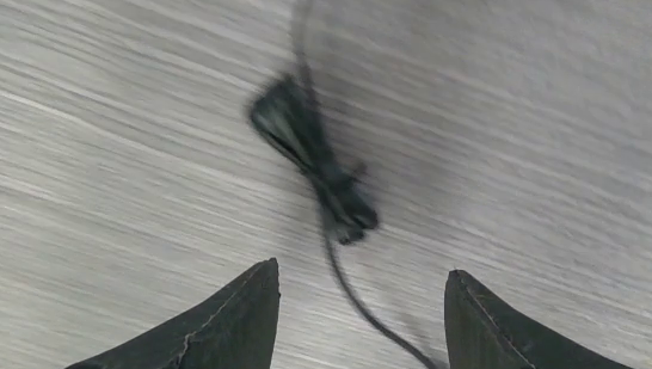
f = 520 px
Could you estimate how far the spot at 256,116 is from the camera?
Around 0.185 m.

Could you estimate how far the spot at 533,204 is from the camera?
Around 0.189 m.

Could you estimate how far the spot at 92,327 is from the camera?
Around 0.210 m.

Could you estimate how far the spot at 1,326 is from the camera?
Around 0.212 m.

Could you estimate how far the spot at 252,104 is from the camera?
Around 0.186 m.

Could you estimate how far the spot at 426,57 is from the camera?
Around 0.179 m.

